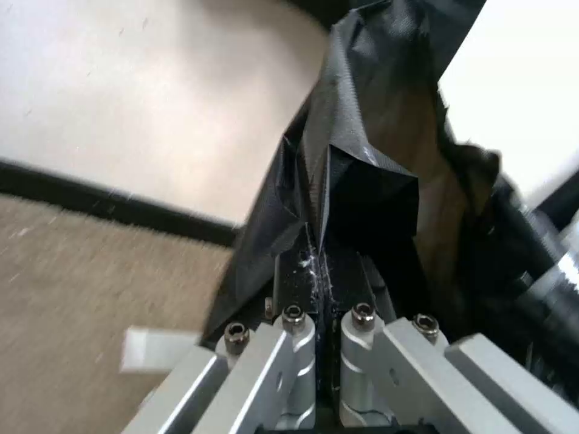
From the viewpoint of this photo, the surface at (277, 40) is 42.9 cm away.
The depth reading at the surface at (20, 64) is 38.8 cm.
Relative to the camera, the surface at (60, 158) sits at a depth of 47.3 cm.
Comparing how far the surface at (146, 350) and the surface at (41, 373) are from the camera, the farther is the surface at (146, 350).
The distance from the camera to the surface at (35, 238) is 45.5 cm.
